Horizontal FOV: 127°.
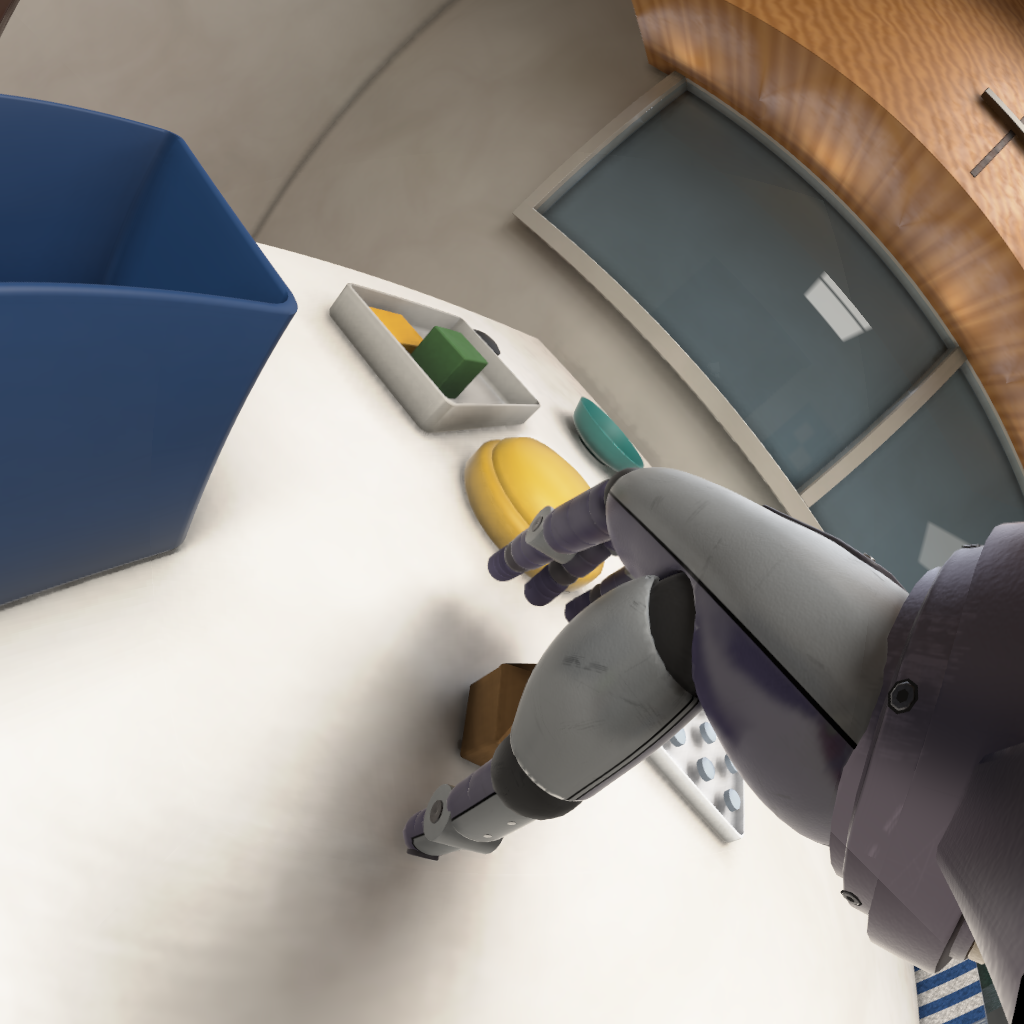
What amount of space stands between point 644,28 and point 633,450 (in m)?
1.190

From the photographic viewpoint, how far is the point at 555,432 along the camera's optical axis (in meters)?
0.636

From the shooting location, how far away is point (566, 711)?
82mm

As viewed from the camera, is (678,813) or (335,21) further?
(335,21)

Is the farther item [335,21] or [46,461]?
[335,21]

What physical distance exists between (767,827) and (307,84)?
7.482 ft

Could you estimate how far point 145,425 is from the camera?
0.089 m

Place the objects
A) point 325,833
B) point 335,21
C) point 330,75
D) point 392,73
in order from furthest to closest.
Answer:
point 392,73 > point 330,75 > point 335,21 > point 325,833

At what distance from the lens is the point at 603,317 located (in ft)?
3.753

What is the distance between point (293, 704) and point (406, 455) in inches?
7.97

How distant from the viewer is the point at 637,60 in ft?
2.917

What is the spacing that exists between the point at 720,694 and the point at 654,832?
252 mm

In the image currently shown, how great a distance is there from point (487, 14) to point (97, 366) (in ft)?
6.661

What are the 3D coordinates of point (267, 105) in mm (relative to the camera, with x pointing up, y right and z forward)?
(1485, -893, 1043)

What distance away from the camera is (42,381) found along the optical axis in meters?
0.054

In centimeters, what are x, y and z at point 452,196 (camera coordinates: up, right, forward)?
(99.9, -18.8, 121.6)

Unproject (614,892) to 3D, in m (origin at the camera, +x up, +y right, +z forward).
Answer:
(-0.199, 0.053, 0.179)

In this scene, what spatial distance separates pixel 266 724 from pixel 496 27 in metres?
2.004

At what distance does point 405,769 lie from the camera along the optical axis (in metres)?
0.161

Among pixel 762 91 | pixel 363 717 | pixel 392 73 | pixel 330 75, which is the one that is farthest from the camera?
pixel 392 73

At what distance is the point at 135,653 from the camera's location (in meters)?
0.111

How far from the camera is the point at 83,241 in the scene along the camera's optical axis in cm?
12.3

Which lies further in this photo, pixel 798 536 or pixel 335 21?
pixel 335 21
